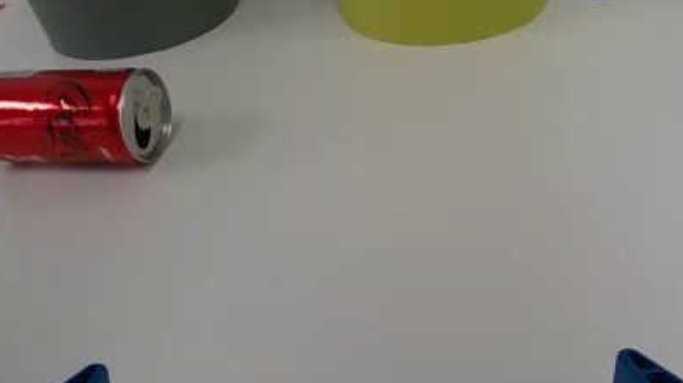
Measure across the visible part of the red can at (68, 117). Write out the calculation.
True size ~ 5.3 cm
Endpoints: (68, 70), (68, 165)
Size in pixels = 165 - 70 = 95 px
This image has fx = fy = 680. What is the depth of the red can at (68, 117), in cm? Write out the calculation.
Distance from the camera = focal length * true size / size in pixels = 680 * 5.3 / 95 = 37.9 cm
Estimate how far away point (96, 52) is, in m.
0.514
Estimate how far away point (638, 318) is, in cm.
25.7
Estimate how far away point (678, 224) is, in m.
0.296
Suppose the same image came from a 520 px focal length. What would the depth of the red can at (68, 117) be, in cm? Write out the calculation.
Distance from the camera = focal length * true size / size in pixels = 520 * 5.3 / 95 = 29.0 cm
